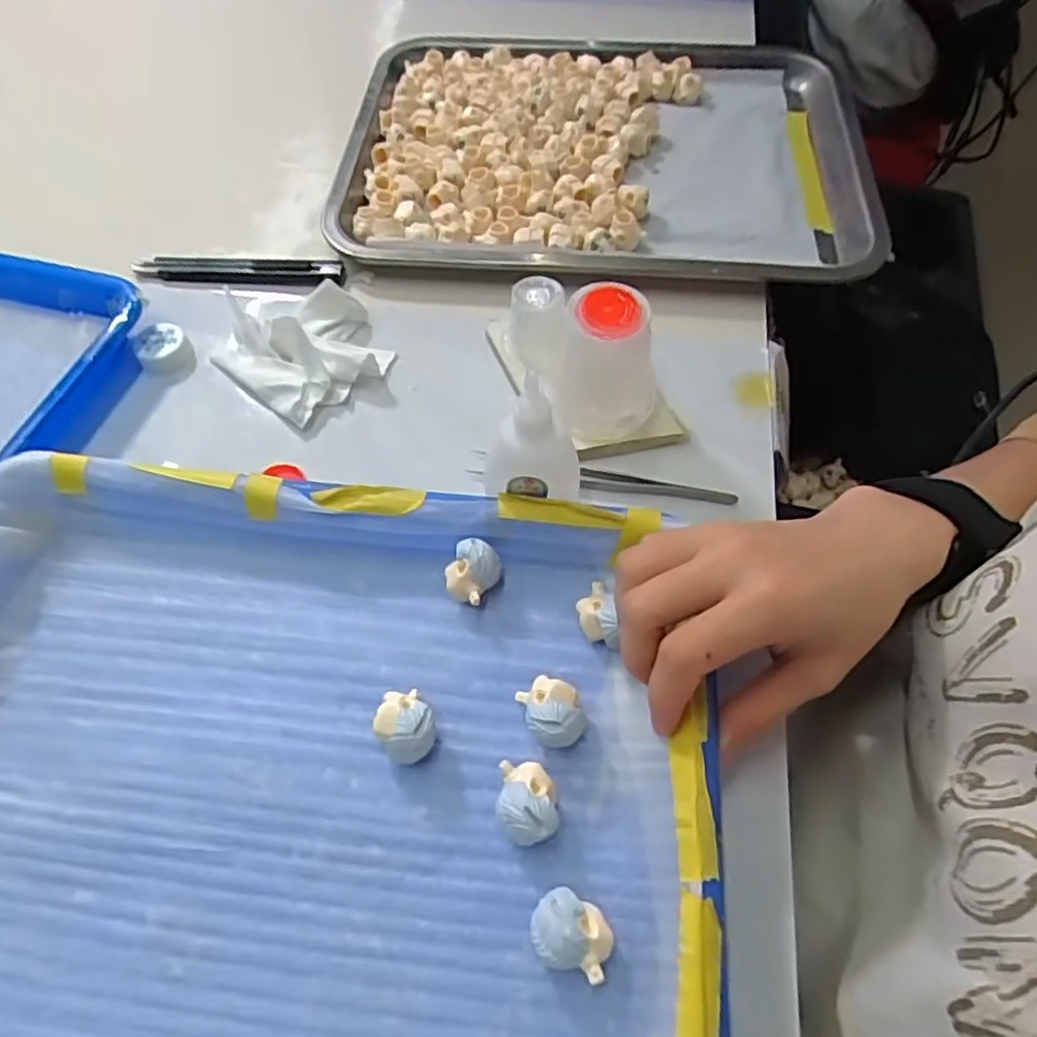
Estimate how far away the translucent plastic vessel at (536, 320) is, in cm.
37.3
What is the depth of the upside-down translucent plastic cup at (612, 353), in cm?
33.8
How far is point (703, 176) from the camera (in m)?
0.457
